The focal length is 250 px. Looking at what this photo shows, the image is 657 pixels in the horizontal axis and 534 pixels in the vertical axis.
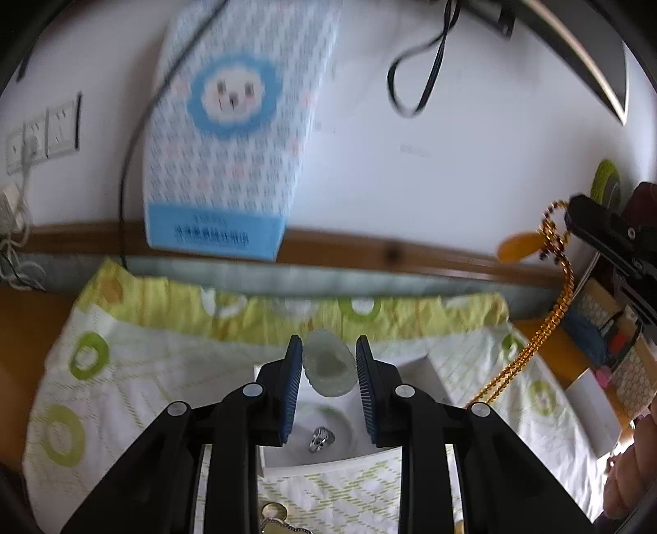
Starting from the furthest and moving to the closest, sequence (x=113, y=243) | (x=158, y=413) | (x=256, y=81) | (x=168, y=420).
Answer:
(x=113, y=243), (x=158, y=413), (x=256, y=81), (x=168, y=420)

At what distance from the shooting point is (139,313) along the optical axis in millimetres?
255

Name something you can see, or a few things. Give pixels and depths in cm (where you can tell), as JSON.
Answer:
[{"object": "white box", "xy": [427, 376], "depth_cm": 24.9}, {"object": "silver ring", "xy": [321, 438]}, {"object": "pale jade pendant", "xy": [329, 367], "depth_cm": 13.1}]

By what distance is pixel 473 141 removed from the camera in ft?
0.929

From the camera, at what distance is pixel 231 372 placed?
239 mm

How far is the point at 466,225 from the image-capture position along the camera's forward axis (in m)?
0.363

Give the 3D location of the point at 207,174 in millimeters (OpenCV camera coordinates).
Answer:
(-107, -92, 191)

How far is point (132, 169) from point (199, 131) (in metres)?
0.151

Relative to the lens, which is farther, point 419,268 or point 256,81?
point 419,268

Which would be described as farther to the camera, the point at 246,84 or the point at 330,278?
the point at 330,278

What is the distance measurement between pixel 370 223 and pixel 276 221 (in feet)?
0.495

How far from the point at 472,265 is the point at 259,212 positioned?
13.43 inches

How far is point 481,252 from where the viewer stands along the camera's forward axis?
39.9 cm

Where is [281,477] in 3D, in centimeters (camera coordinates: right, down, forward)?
(-4.0, 16.6, 16.0)

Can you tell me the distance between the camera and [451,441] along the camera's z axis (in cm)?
6.1

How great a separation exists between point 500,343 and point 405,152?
345 millimetres

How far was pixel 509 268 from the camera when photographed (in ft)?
1.302

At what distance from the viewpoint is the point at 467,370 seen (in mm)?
298
